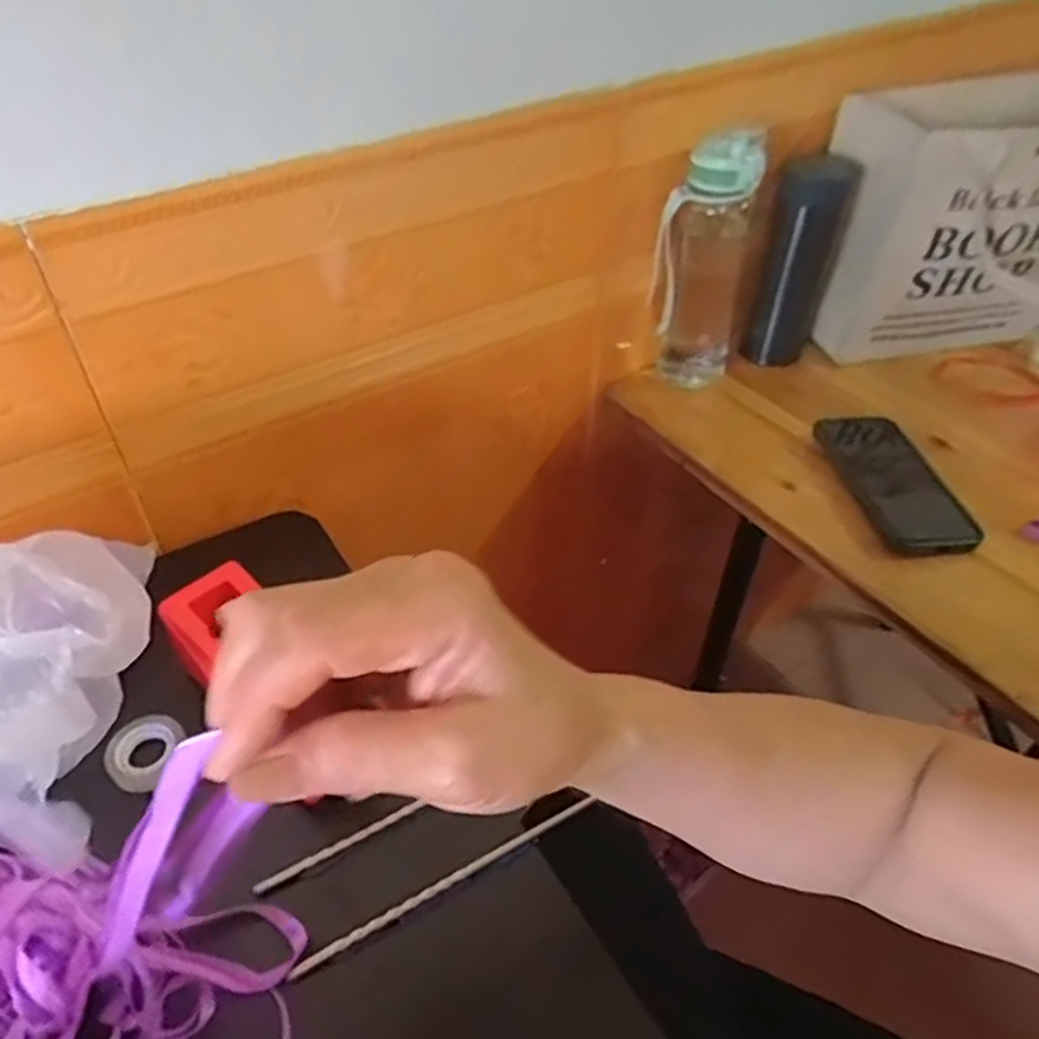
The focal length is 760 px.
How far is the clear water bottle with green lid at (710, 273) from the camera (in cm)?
72.7
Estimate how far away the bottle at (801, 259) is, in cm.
75.8
